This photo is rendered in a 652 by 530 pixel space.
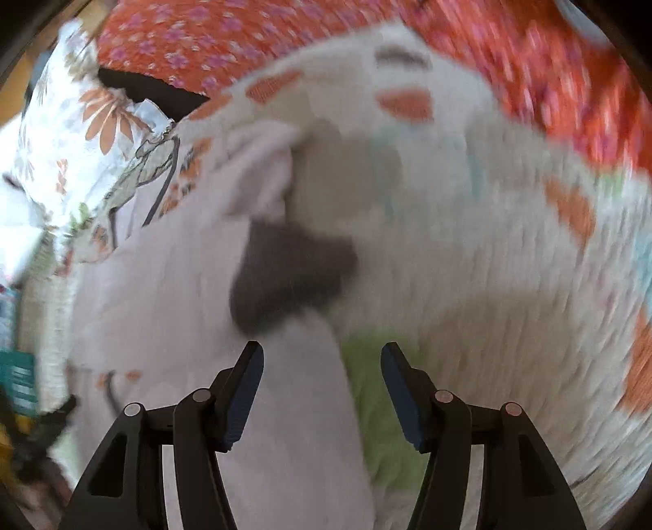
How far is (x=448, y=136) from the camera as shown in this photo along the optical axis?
164 mm

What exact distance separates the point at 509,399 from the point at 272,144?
0.27m

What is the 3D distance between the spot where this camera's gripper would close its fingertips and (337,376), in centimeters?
2.0

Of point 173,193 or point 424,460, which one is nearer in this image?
point 424,460

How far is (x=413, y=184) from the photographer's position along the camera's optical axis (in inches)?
6.37

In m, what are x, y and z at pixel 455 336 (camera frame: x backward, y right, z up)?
(-0.123, 0.074, -0.031)

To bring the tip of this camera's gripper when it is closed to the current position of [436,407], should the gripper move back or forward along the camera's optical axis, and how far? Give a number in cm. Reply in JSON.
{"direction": "back", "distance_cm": 6.1}

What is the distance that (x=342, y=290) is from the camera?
152 mm

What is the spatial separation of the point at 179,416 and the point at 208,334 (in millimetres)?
105

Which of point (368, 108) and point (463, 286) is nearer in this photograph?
point (463, 286)

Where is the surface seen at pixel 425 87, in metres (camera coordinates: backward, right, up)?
(-0.185, 0.107, 0.199)

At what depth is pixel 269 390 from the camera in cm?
14.0

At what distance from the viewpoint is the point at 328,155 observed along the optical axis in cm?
19.1

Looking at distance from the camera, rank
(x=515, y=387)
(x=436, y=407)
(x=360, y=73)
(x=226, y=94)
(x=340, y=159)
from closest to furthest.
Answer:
1. (x=436, y=407)
2. (x=515, y=387)
3. (x=340, y=159)
4. (x=360, y=73)
5. (x=226, y=94)

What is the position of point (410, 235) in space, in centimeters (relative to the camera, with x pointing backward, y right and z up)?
(-15.1, 5.6, 2.9)

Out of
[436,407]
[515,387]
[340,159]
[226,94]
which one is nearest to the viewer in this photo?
[436,407]

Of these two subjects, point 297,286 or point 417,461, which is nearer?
point 417,461

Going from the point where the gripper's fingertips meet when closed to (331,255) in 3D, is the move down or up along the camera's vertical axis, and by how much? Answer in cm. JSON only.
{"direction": "up", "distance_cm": 5.2}

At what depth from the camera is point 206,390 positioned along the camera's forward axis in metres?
0.07

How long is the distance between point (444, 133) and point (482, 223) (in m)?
0.09

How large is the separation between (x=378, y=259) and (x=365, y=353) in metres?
0.06

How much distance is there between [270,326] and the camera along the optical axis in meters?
0.15

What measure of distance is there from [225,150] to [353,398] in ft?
0.85

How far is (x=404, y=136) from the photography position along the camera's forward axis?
0.578ft

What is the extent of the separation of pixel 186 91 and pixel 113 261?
1.185 ft

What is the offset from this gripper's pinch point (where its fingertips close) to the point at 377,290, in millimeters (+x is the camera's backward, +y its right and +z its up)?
(-17, 32, 31)

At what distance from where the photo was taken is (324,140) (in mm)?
197
